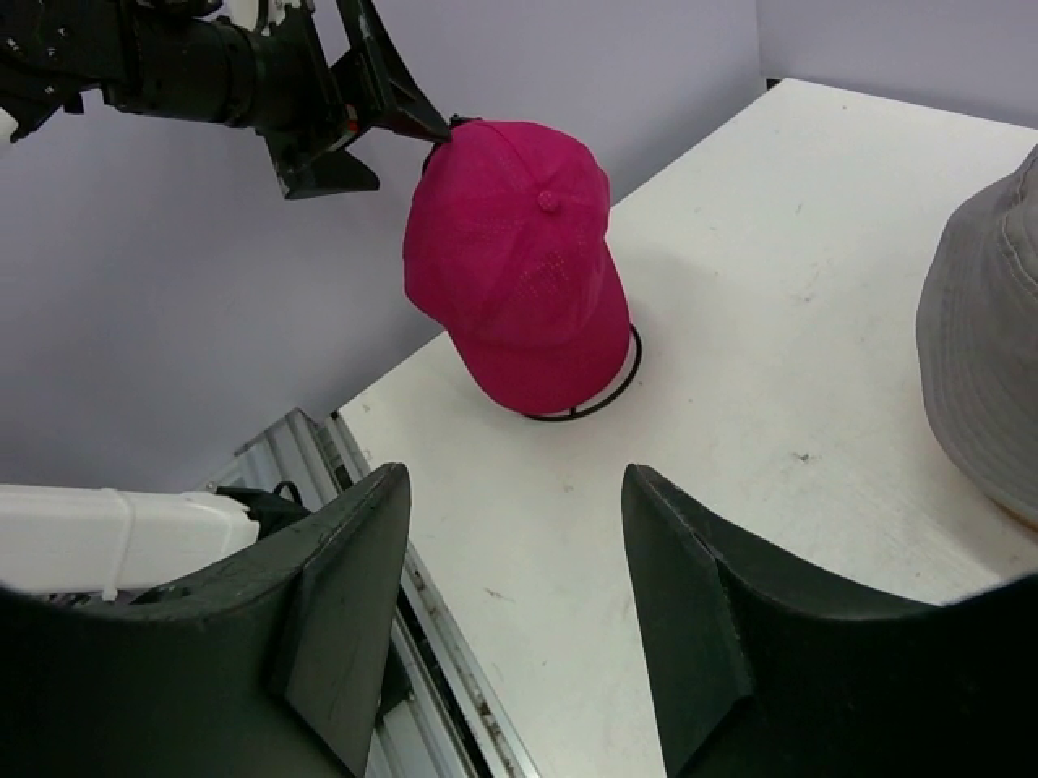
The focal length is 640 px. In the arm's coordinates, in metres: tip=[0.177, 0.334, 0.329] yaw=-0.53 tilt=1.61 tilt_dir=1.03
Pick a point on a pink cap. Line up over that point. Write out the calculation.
Pink cap: pixel (510, 266)
Spot straight below the gripper: (731, 768)
Gap right in the picture ≈ -0.063 m
Gap up in the picture ≈ 0.286 m
Picture right, in the arm's axes = (cos(yaw), sin(yaw)) = (cos(-0.53), sin(-0.53)) = (0.863, -0.506)
Picture up, in the arm's axes = (-sin(yaw), cos(yaw)) = (0.506, 0.863)
Move = gap right * picture right + gap up * picture up = -0.063 * (0.863, -0.506) + 0.286 * (0.506, 0.863) = (0.090, 0.279) m
Goal = tip + move = (0.177, 0.334) + (0.090, 0.279) = (0.267, 0.613) m
Distance to move = sqrt(0.090^2 + 0.279^2) = 0.293 m
Lined up before moving (within 0.02 m)? 0.293 >= 0.02, so no
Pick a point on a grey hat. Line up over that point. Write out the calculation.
Grey hat: pixel (978, 307)
Spot straight below the gripper: (731, 768)
Gap right in the picture ≈ 0.189 m
Gap up in the picture ≈ 0.169 m
Picture right, in the arm's axes = (cos(yaw), sin(yaw)) = (cos(-0.53), sin(-0.53)) = (0.863, -0.506)
Picture up, in the arm's axes = (-sin(yaw), cos(yaw)) = (0.506, 0.863)
Move = gap right * picture right + gap up * picture up = 0.189 * (0.863, -0.506) + 0.169 * (0.506, 0.863) = (0.249, 0.050) m
Goal = tip + move = (0.177, 0.334) + (0.249, 0.050) = (0.426, 0.384) m
Distance to move = sqrt(0.249^2 + 0.050^2) = 0.254 m
Lined up before moving (within 0.02 m)? 0.254 >= 0.02, so no
